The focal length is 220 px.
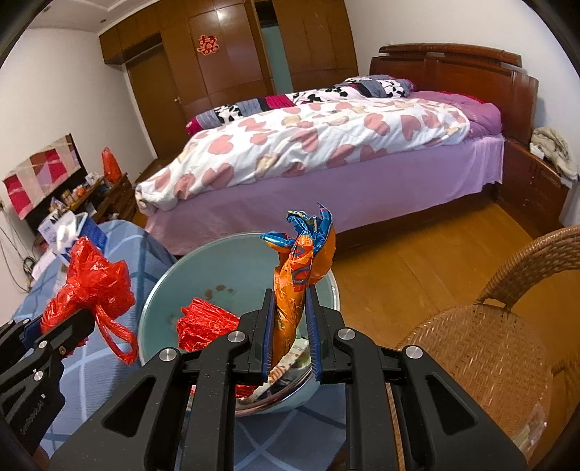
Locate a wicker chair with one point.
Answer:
[489,333]

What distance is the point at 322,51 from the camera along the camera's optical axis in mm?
2416

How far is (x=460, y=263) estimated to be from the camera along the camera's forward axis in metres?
0.810

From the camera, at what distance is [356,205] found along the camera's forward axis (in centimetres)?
84.1

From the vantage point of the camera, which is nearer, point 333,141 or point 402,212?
point 333,141

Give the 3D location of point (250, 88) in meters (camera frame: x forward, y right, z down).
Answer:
(2.598, -0.507, -2.080)

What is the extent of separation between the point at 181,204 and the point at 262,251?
56.9 cm

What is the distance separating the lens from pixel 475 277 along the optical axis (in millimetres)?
737

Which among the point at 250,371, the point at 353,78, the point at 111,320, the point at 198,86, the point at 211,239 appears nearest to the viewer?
the point at 250,371

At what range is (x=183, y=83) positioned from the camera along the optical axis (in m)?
2.345

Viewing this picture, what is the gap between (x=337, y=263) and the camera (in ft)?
3.220

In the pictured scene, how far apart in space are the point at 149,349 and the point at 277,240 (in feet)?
0.630

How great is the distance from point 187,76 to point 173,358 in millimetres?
3465

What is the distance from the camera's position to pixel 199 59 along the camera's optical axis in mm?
2163

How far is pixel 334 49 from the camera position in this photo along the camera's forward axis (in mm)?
2396

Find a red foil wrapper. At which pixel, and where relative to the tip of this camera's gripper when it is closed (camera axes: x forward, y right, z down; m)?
(204,322), offset (-0.005, -0.051, 0.016)

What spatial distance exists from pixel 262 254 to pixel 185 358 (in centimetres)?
22.8

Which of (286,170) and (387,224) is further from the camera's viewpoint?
(387,224)

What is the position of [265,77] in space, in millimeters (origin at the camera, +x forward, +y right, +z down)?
(2496, -290, -2195)
